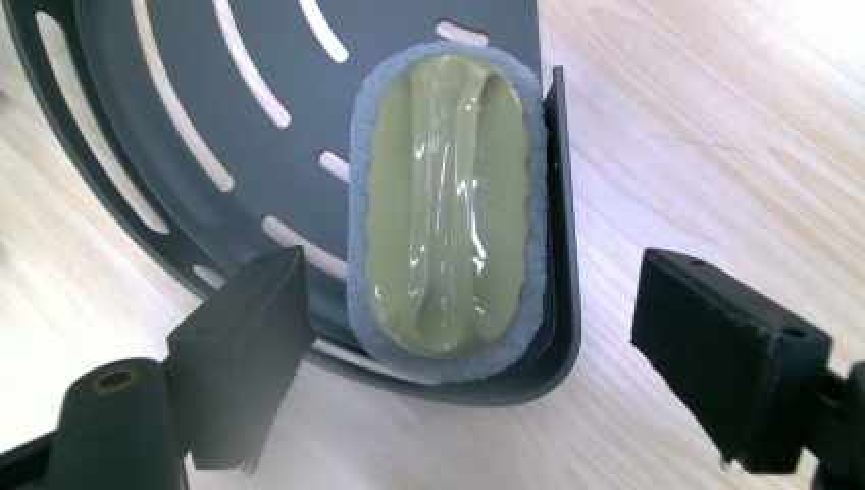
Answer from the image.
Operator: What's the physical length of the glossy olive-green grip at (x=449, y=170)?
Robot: Best guess, 4.3 inches.
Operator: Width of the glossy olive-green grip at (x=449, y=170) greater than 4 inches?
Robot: no
